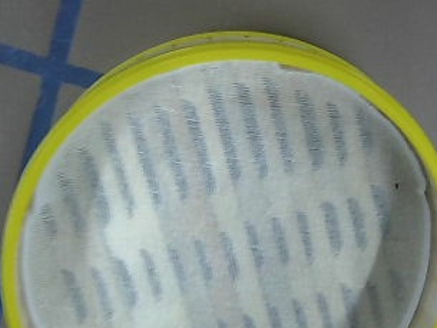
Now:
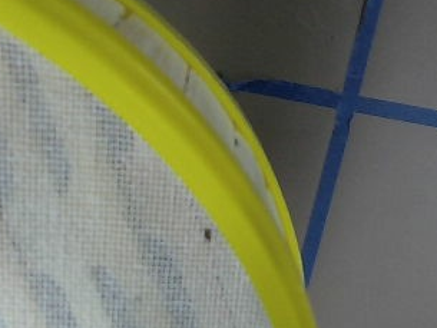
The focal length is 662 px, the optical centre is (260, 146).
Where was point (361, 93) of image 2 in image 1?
[66, 61]
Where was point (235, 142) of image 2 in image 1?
moved
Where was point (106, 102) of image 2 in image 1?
moved
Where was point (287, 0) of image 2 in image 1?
out of view
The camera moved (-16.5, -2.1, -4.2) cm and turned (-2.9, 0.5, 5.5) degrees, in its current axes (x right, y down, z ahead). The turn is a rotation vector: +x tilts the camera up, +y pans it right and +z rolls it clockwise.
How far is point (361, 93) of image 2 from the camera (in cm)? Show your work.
Same point in image 1: (66, 61)
Lens distortion: small
Without the rotation = (66, 61) rotated by (2.9, -0.5, -5.5) degrees = (49, 46)
Shift in x = 49 − 361 = -312 px
Pixels from centre = 49 − 260 = -211 px
Depth = (focal length × move right − pixels from centre × move ahead) ÷ shift = (662 × (-16.5) − (-211) × (-4.2)) ÷ (-312) = (-10923 − 886.2) ÷ (-312) = -11809.2 ÷ (-312) = 37.9 cm
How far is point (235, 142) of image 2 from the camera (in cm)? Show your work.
Same point in image 1: it moved, so can't triangulate
Depth ≈ 12.5 cm
